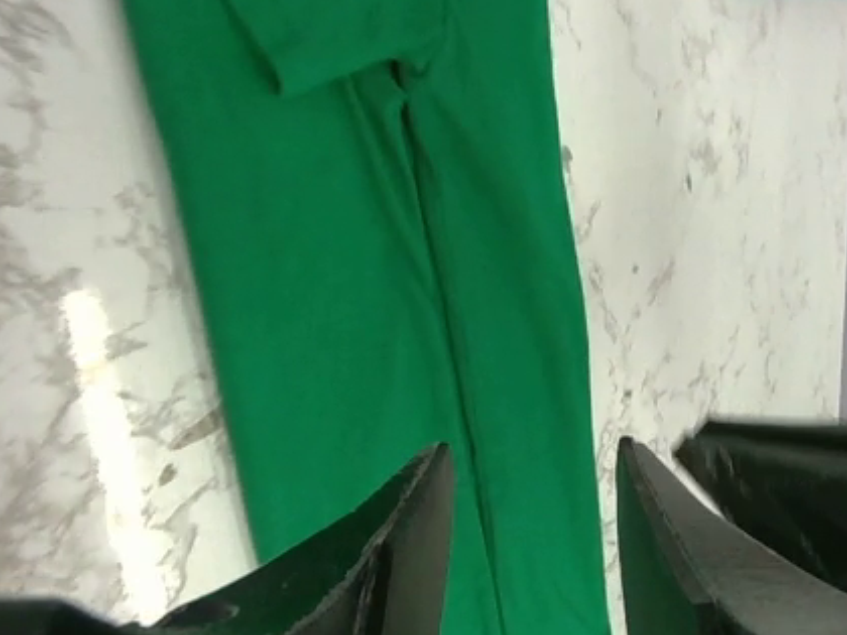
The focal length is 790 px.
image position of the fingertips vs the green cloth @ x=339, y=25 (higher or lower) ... lower
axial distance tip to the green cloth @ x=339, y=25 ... 21.8 centimeters
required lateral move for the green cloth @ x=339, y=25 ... left
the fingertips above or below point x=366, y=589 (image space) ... above
